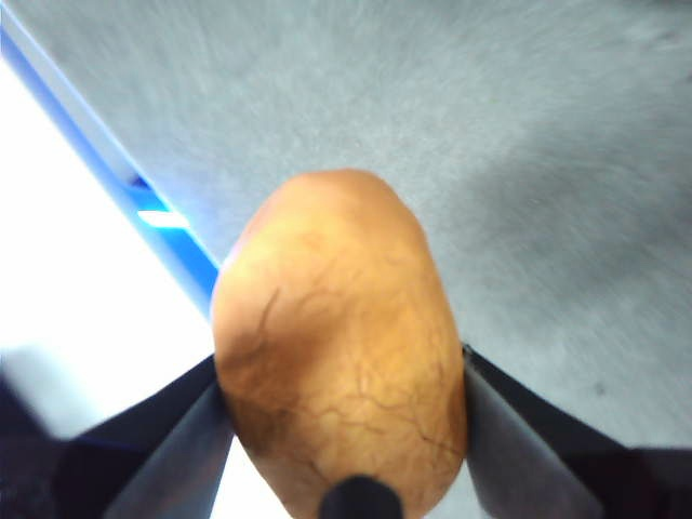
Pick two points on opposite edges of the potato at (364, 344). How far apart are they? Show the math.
True size ≈ 5.2 cm
Edge pixels: (215, 356), (457, 337)
Size in the image = √((457 − 215)² + (356 − 337)²) = 243 px
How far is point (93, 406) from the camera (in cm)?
30.6
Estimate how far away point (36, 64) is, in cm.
28.1
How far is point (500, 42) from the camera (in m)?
0.25
